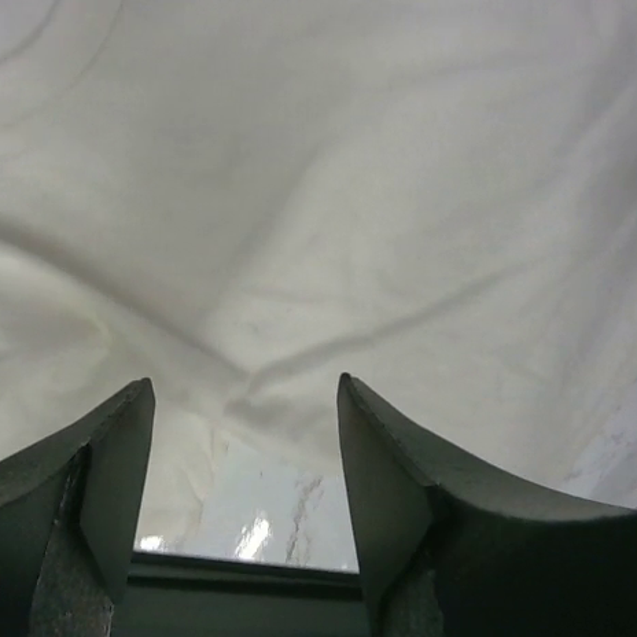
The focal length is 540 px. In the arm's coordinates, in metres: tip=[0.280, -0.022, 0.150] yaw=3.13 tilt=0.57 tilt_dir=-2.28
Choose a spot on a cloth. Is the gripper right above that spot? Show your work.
Cloth: at (235, 198)
Spot straight below the gripper: (137, 247)
Offset right in the image: about 0.052 m
Offset up in the image: about 0.020 m
Image right, in the arm's axes = (cos(yaw), sin(yaw)) = (cos(3.13), sin(3.13)) = (-1.000, 0.012)
Image up, in the arm's axes = (-sin(yaw), cos(yaw)) = (-0.012, -1.000)
Move = offset right * image right + offset up * image up = 0.052 * (-1.000, 0.012) + 0.020 * (-0.012, -1.000) = (-0.052, -0.019) m
Target = tip + move = (0.280, -0.022) + (-0.052, -0.019) = (0.228, -0.041) m
Distance to move = sqrt((-0.052)^2 + (-0.019)^2) = 0.055 m
Lined up (within 0.02 m)? 0.055 >= 0.02, so no
